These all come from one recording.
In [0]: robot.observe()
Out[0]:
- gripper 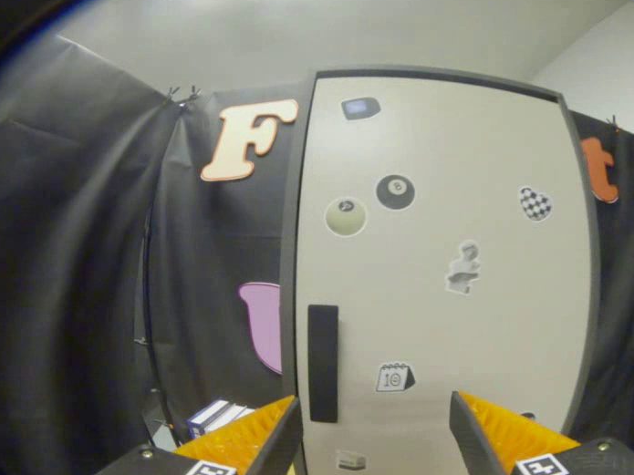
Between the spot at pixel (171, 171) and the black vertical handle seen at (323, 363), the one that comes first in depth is the black vertical handle seen at (323, 363).
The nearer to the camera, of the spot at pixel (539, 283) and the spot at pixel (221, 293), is the spot at pixel (539, 283).
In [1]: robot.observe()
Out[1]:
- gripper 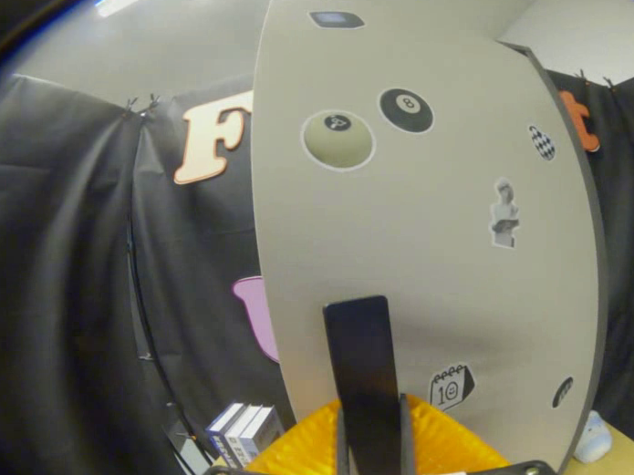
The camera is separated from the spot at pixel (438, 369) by 0.135m.
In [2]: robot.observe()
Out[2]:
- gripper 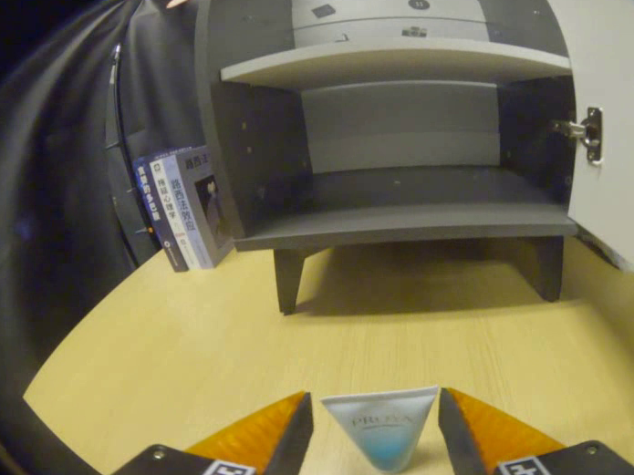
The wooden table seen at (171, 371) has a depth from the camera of 0.316m.
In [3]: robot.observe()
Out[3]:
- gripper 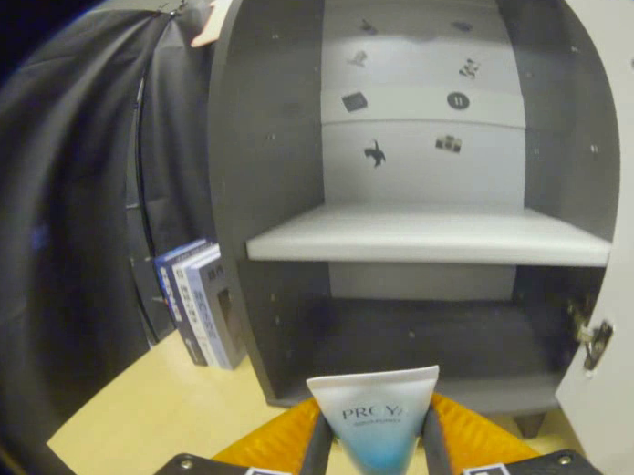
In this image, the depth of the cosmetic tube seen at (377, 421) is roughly 0.103m.
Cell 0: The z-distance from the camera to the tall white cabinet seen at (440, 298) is 0.275m.
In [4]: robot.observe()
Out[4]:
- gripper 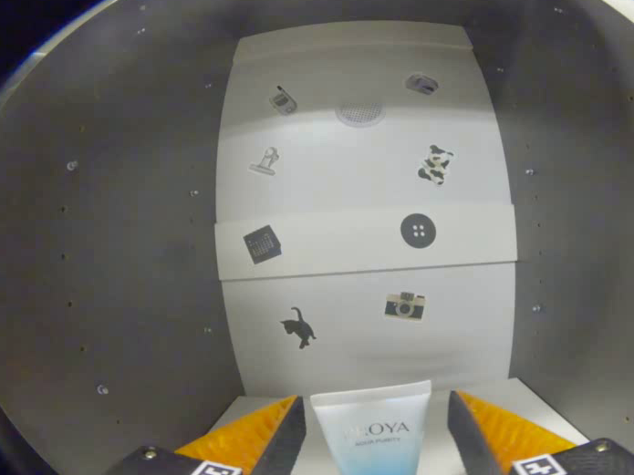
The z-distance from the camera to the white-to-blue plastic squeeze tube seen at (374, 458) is 0.096m.
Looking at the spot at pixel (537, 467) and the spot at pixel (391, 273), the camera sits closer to the spot at pixel (537, 467).
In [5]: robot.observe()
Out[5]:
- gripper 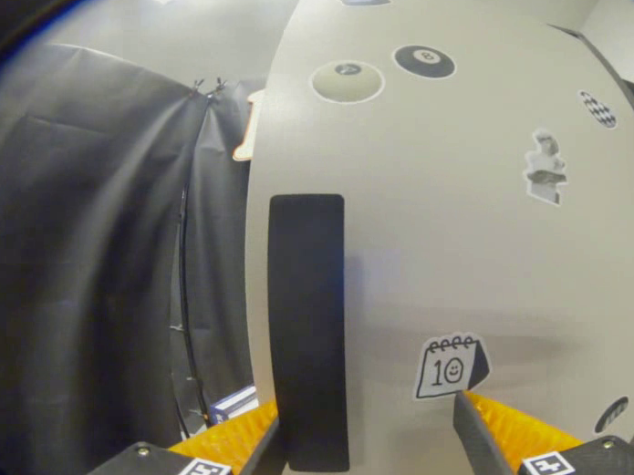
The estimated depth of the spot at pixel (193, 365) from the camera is 0.768m.
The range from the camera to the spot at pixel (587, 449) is 0.038m.
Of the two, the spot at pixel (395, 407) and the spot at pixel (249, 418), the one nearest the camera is the spot at pixel (249, 418).
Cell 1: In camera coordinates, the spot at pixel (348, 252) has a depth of 0.138m.
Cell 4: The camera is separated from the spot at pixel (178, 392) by 0.213m.
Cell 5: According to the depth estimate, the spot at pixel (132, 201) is 0.785m from the camera.
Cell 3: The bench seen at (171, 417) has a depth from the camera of 0.414m.
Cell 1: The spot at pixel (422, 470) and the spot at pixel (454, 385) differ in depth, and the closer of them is the spot at pixel (422, 470).
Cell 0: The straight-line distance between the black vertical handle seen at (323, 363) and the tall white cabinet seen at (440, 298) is 0.142m.
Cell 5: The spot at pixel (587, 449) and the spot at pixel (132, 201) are 1.015m apart.
